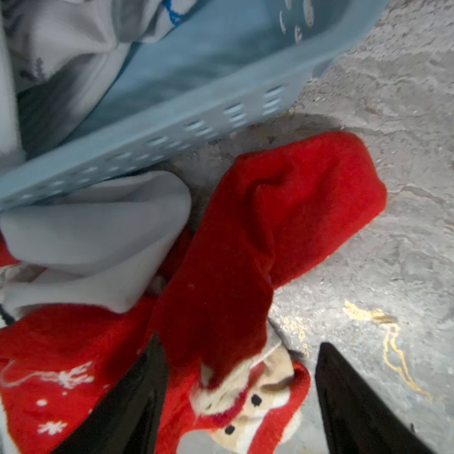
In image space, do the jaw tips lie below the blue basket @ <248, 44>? Yes.
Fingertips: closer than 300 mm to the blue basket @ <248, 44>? Yes.
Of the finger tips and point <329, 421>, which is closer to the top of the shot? The finger tips.
